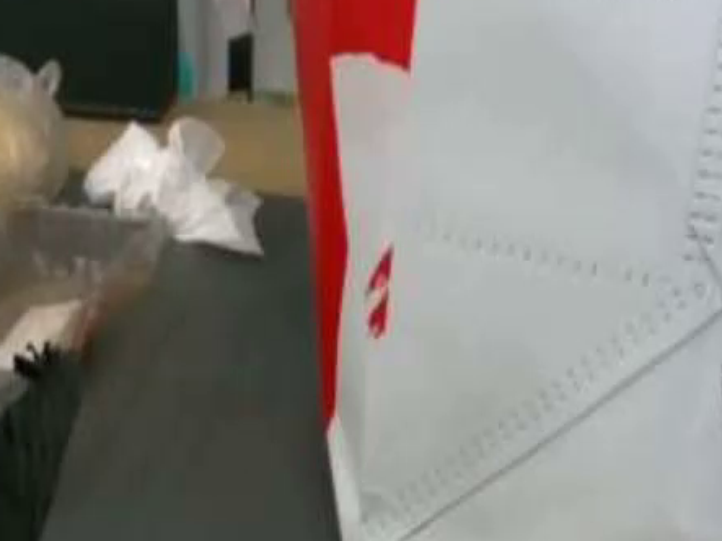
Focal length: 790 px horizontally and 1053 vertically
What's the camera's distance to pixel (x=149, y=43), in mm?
approximately 748 mm

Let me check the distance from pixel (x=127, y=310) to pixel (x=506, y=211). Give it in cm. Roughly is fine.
approximately 25 cm

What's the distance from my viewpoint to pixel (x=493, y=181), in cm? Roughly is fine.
approximately 24 cm

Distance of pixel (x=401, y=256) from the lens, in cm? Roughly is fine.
approximately 26 cm

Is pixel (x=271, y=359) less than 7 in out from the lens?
no

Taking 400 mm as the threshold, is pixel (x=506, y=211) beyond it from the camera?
no

